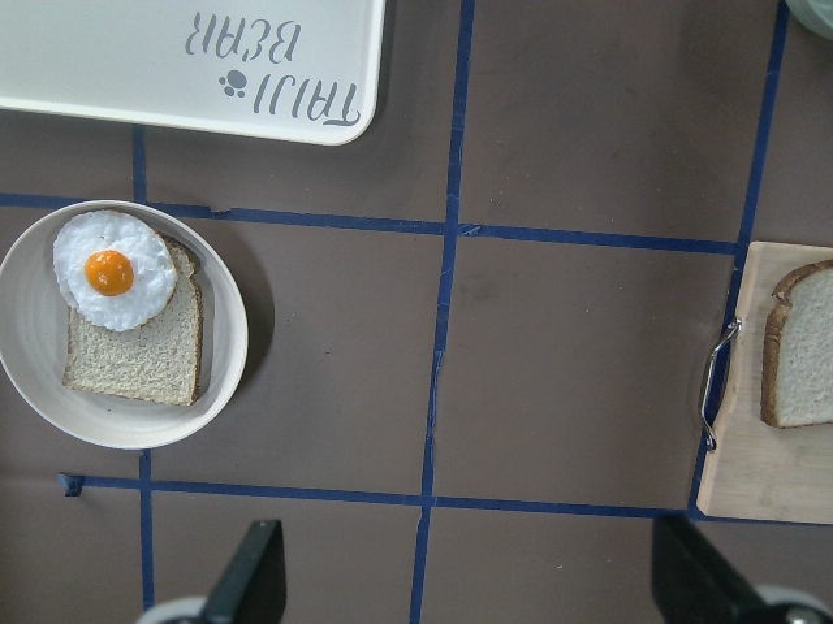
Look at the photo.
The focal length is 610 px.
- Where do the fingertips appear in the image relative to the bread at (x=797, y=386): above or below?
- Below.
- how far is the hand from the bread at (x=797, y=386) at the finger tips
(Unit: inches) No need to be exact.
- Roughly 17 inches.
